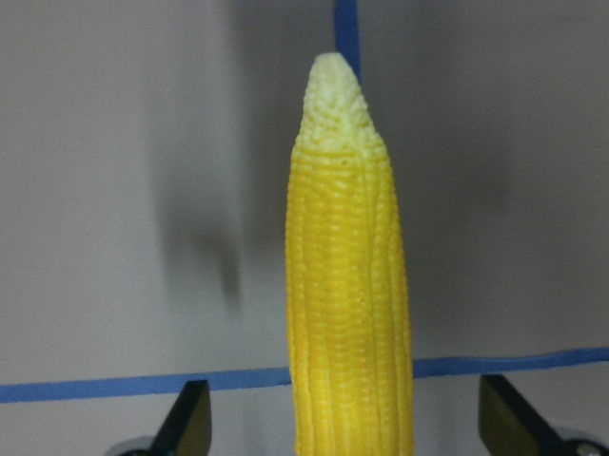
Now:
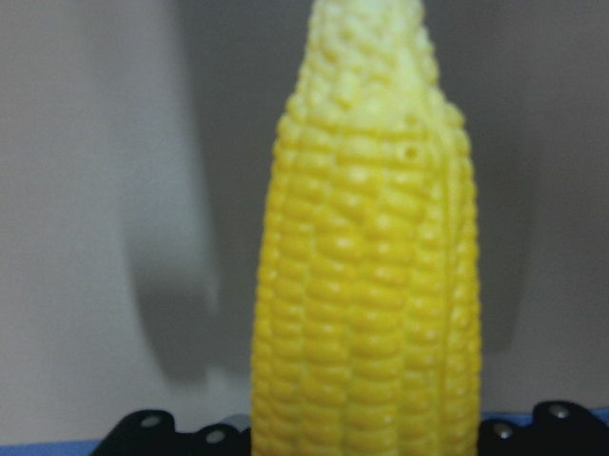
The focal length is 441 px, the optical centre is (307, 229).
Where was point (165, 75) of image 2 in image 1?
[220, 107]
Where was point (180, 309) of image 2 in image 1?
[228, 275]
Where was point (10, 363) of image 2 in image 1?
[103, 316]
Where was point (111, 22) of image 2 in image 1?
[185, 71]
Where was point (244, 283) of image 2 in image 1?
[274, 255]
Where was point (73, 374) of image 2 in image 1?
[149, 325]
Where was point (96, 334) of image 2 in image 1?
[166, 294]
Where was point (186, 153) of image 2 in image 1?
[234, 160]
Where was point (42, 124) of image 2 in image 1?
[135, 142]
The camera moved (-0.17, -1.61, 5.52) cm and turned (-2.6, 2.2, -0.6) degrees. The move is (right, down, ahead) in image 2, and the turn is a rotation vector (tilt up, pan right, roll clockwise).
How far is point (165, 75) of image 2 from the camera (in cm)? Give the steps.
Match in image 1: (220, 107)
Lens distortion: small
With the camera's turn undone = (220, 107) rotated by (2.6, -2.2, 0.6) degrees = (202, 83)
Disparity in x = 202 - 165 = 37 px
Pixels from centre = 202 - 307 = -105 px
Depth = (focal length * move right - pixels from centre * move ahead) / disparity = (441 * (-0.17) - (-105) * 5.52) / 37 = (-74.97 - (-579.6)) / 37 = 504.63 / 37 = 13.6 cm
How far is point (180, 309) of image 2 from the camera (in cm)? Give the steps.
Match in image 1: (228, 275)
Lens distortion: small
With the camera's turn undone = (228, 275) rotated by (2.6, -2.2, 0.6) degrees = (210, 254)
Disparity in y = 254 - 309 = -55 px
Pixels from centre = 254 - 229 = 25 px
Depth = (focal length * move down - pixels from centre * move ahead) / disparity = (441 * (-1.61) - 25 * 5.52) / (-55) = (-710.01 - 138) / (-55) = -848.01 / (-55) = 15.4 cm
